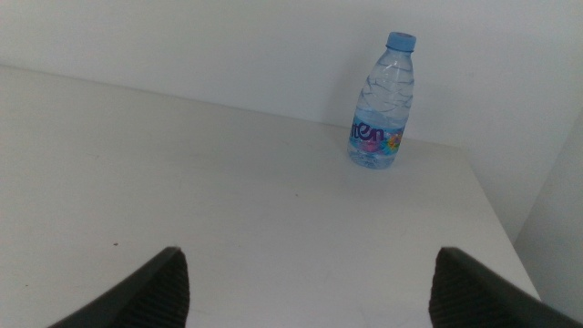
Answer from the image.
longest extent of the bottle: 17 cm
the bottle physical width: 6 cm
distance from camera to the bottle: 50 cm
